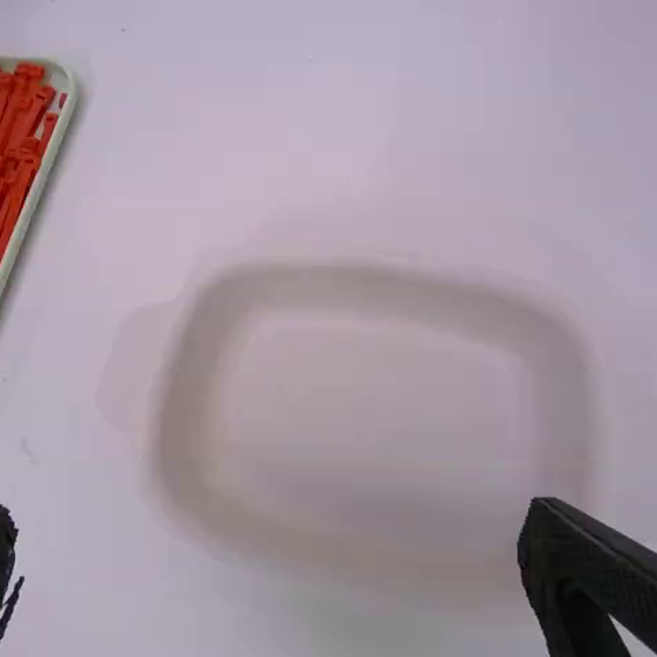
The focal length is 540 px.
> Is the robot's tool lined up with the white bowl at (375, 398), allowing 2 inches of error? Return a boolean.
false
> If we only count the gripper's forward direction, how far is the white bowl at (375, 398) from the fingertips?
Something like 6.0 inches.
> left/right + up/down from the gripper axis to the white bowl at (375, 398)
Move 2.0 inches right and 2.7 inches down.
